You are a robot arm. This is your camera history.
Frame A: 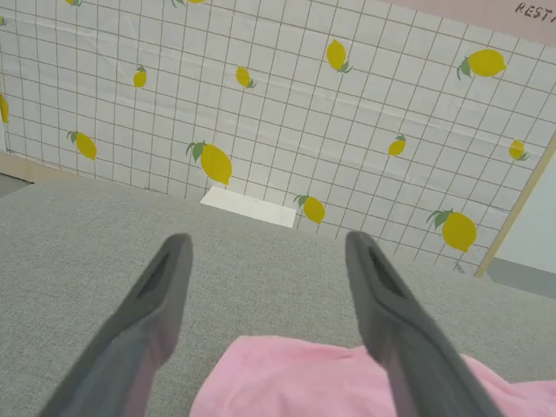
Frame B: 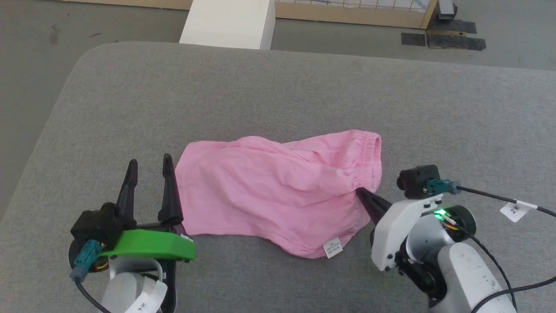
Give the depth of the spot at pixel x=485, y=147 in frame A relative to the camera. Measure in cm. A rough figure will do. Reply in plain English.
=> The camera is separated from the spot at pixel x=485, y=147 in frame A by 84 centimeters.
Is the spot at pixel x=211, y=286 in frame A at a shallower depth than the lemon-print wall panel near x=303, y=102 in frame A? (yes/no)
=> Yes
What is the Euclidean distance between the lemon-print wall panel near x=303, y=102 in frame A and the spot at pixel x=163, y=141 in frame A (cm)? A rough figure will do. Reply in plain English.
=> The real-world distance between the lemon-print wall panel near x=303, y=102 in frame A and the spot at pixel x=163, y=141 in frame A is approximately 35 centimeters.
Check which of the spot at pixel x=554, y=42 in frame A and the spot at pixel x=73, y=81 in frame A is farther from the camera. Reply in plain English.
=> Given the spot at pixel x=554, y=42 in frame A and the spot at pixel x=73, y=81 in frame A, the farther one from the lens is the spot at pixel x=73, y=81 in frame A.
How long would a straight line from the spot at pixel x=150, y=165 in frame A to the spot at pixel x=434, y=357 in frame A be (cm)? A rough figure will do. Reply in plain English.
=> Going straight from the spot at pixel x=150, y=165 in frame A to the spot at pixel x=434, y=357 in frame A covers 97 centimeters.
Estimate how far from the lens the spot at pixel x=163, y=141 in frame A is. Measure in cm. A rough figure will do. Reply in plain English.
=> The distance from the camera to the spot at pixel x=163, y=141 in frame A is 93 centimeters.
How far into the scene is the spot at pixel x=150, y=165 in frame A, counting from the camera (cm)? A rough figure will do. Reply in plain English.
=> The image puts the spot at pixel x=150, y=165 in frame A at a depth of 96 centimeters.
